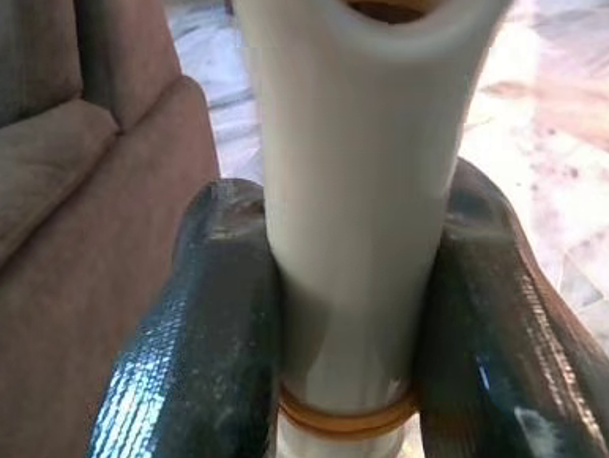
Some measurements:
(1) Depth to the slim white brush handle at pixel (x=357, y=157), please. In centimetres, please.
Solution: 6.2
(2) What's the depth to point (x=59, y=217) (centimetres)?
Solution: 76.9
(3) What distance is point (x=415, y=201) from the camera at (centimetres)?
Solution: 6.6
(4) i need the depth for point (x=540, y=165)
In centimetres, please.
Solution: 142.3
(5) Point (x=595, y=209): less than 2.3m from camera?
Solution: Yes
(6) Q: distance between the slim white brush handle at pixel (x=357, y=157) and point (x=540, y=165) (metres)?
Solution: 1.461
